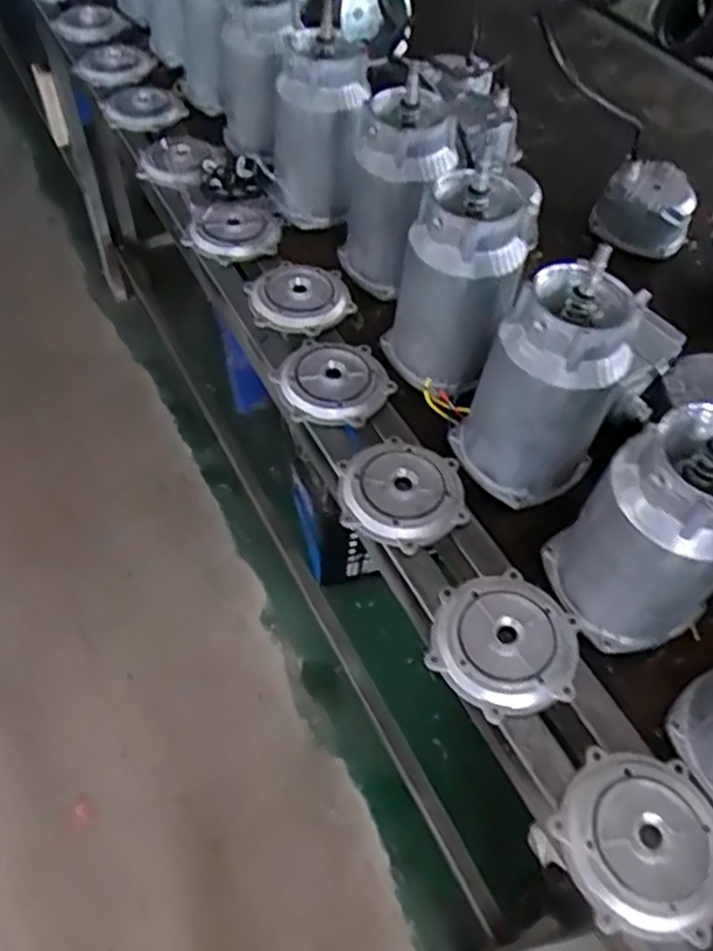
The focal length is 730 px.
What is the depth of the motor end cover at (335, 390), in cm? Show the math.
Edge pixels: (274, 384), (396, 384)
Actual span ≈ 13.8 cm
Span in pixels = 396 - 274 = 122 px
Distance = focal length * actual span / span in pixels = 730 * 13.8 / 122 = 82.6 cm
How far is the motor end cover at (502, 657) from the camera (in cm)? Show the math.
Edge pixels: (424, 658), (580, 658)
Actual span ≈ 13.8 cm
Span in pixels = 580 - 424 = 156 px
Distance = focal length * actual span / span in pixels = 730 * 13.8 / 156 = 64.6 cm
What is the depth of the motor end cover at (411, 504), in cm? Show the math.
Edge pixels: (338, 496), (464, 496)
Actual span ≈ 12.9 cm
Span in pixels = 464 - 338 = 126 px
Distance = focal length * actual span / span in pixels = 730 * 12.9 / 126 = 74.7 cm
